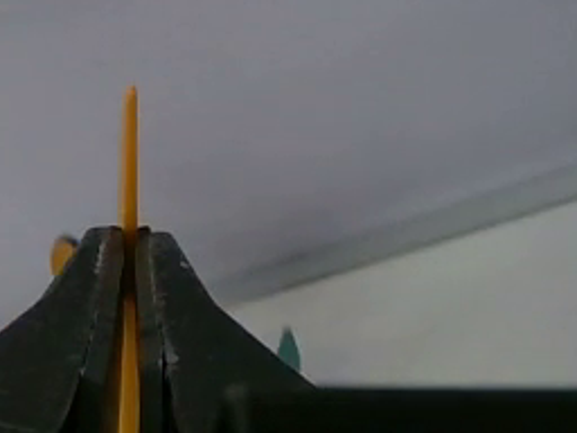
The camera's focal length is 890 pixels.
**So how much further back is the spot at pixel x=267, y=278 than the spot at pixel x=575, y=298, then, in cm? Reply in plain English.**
Measured from the camera, the spot at pixel x=267, y=278 sits behind the spot at pixel x=575, y=298 by 9.8 centimeters.

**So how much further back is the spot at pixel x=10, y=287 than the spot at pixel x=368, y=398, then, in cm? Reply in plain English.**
Measured from the camera, the spot at pixel x=10, y=287 sits behind the spot at pixel x=368, y=398 by 53.4 centimeters.

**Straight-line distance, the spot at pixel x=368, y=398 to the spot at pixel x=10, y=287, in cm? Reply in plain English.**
The direct distance between the spot at pixel x=368, y=398 and the spot at pixel x=10, y=287 works out to 56.7 centimeters.

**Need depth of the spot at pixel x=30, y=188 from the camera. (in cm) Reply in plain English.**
Seen from the camera, the spot at pixel x=30, y=188 lies at a depth of 50.5 centimeters.

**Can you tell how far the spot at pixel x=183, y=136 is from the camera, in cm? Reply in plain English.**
The depth of the spot at pixel x=183, y=136 is 48.8 centimeters.

